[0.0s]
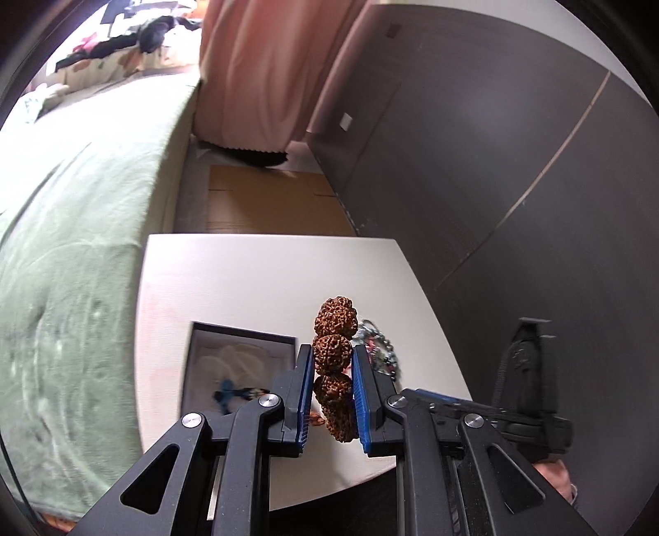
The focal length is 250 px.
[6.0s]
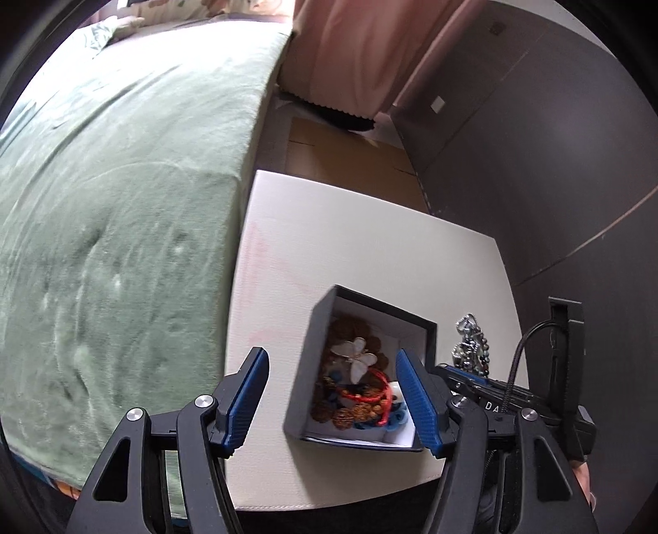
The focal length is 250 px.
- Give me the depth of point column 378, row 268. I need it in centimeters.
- It's about 28.0 cm away.
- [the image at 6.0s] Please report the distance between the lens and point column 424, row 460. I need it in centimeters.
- Somewhere near 20.2 cm.
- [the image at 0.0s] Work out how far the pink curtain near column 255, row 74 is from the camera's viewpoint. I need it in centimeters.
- About 85.6 cm.
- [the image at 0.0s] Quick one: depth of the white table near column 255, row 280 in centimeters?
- 31.8 cm or so.
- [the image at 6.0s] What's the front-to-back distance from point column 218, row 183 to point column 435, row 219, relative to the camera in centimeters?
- About 10.6 cm further away.
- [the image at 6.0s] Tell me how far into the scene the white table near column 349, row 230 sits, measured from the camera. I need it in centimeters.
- Looks like 28.6 cm.
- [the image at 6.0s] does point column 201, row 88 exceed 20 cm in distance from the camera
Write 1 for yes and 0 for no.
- 1
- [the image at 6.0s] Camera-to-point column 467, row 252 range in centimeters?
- It's about 35.6 cm away.
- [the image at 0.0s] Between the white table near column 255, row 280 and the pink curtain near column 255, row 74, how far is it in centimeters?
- Looks like 116.8 cm.
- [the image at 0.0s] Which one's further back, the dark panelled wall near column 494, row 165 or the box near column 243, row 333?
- The farther one is the dark panelled wall.
